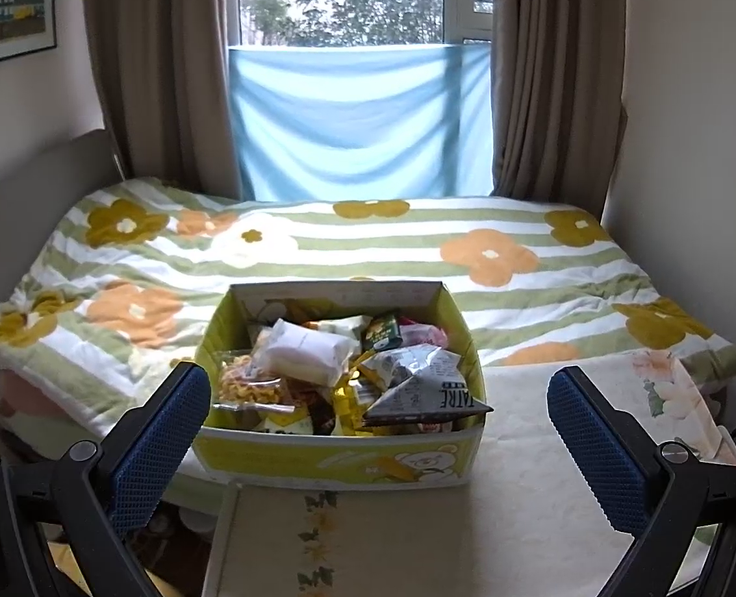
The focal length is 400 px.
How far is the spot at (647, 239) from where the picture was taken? That's 120.4 cm.
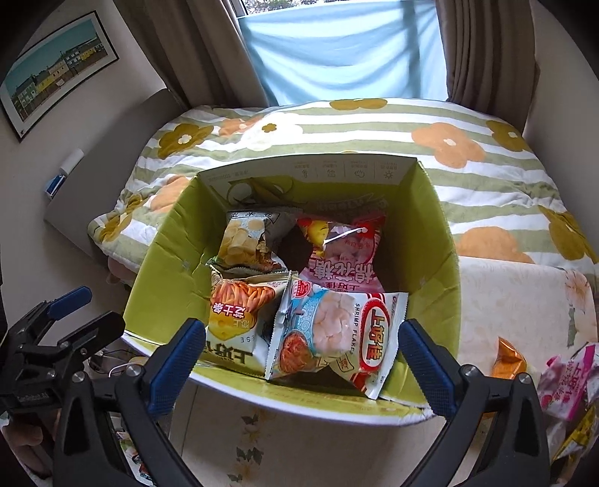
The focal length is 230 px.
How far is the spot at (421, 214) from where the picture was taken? That's 20.7 cm.
